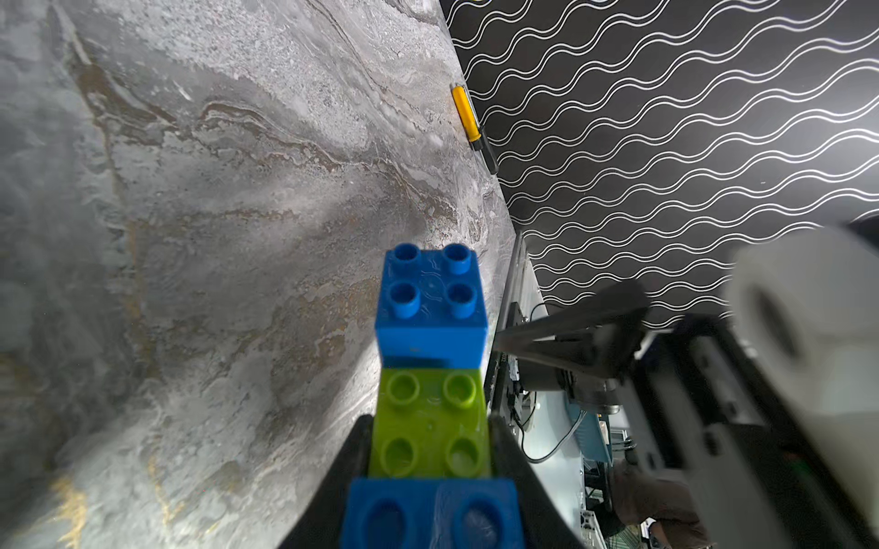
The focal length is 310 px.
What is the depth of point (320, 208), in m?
0.195
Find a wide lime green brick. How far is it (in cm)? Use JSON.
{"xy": [431, 426], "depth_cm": 8.1}
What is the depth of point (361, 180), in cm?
23.5
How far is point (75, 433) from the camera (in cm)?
9.4
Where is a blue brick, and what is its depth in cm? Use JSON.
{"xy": [407, 513], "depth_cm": 5.7}
